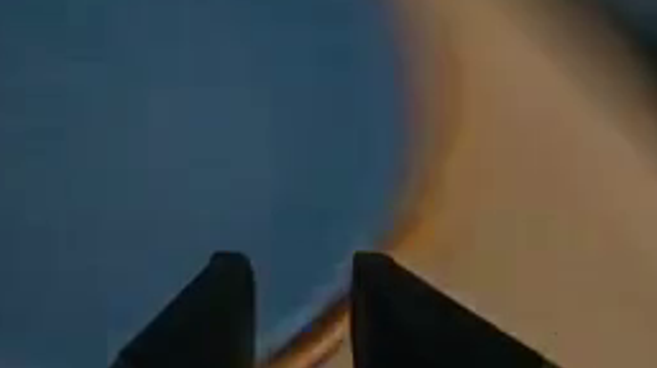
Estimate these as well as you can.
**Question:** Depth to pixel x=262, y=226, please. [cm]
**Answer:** approximately 24 centimetres

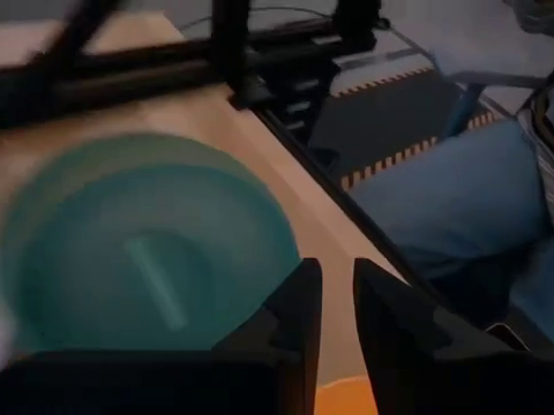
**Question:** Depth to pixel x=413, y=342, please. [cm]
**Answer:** approximately 6 centimetres

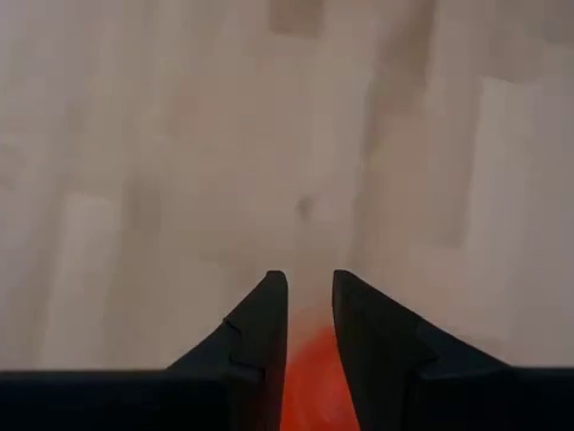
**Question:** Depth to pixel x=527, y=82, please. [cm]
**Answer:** approximately 31 centimetres

